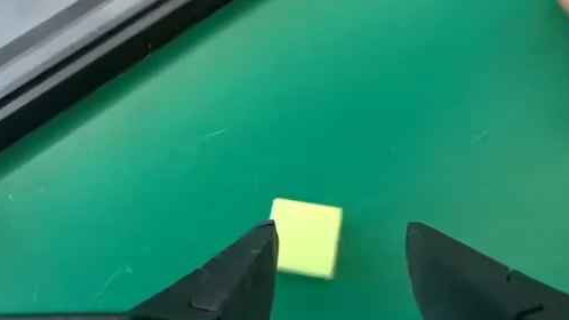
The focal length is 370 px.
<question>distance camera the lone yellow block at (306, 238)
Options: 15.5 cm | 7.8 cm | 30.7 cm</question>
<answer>15.5 cm</answer>
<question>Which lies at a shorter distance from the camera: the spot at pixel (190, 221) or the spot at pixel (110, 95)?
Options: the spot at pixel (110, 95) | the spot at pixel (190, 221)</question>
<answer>the spot at pixel (190, 221)</answer>
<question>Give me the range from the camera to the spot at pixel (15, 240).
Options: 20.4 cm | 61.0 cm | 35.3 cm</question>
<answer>20.4 cm</answer>
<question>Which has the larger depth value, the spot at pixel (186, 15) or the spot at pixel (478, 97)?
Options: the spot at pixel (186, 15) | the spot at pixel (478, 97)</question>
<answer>the spot at pixel (186, 15)</answer>
